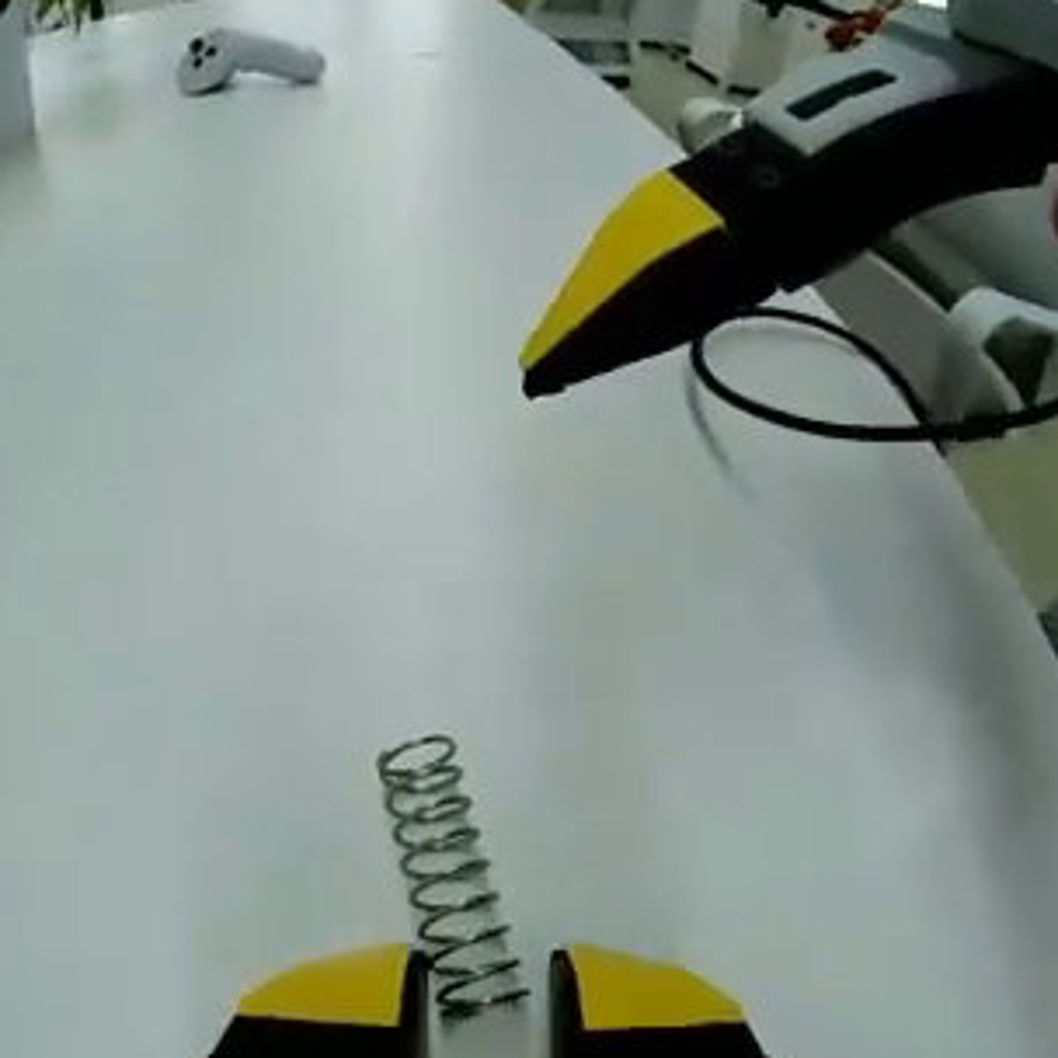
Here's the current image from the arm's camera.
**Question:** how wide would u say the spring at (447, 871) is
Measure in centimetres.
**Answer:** about 1.7 centimetres

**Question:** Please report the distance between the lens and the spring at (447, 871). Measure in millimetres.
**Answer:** about 132 millimetres

